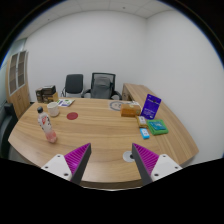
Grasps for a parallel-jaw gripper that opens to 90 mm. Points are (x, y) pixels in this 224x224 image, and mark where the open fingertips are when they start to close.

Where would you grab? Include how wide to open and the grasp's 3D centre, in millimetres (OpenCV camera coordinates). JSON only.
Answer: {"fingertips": [[137, 133], [148, 131]], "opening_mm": 84, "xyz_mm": [204, 135, 537]}

